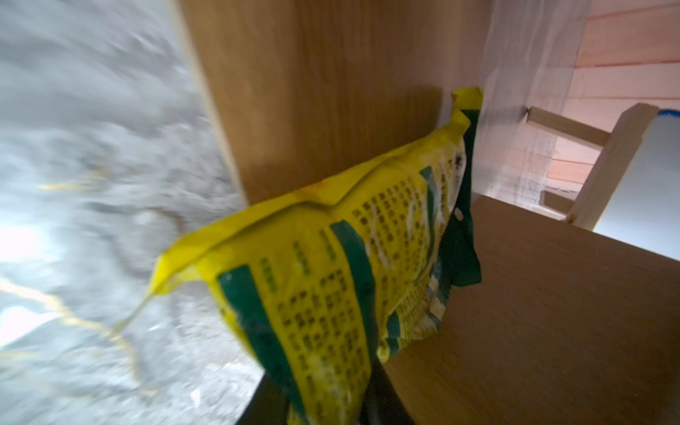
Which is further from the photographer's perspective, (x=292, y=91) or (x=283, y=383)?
(x=292, y=91)

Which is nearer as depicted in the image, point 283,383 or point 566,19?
point 283,383

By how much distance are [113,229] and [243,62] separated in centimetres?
6.5

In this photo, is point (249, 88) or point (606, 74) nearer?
point (249, 88)

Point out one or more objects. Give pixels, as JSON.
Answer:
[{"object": "yellow plastic fertilizer bag", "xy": [331, 258]}]

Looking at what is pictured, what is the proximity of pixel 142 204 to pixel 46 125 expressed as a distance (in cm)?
2.8

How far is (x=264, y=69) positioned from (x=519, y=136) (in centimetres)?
33.2

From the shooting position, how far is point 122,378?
0.315 feet

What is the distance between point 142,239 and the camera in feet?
0.274

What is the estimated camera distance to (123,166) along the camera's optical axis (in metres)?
0.074

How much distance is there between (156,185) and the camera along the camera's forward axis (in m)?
0.080

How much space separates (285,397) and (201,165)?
2.87 inches

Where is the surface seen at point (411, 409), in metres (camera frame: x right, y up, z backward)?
(0.045, -0.100, -0.127)

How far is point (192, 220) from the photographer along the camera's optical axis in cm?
9.1

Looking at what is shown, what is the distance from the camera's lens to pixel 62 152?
0.065 meters

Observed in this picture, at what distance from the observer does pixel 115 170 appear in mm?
73

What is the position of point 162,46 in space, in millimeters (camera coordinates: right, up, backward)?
(-47, 44, -68)

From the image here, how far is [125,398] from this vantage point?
100 millimetres
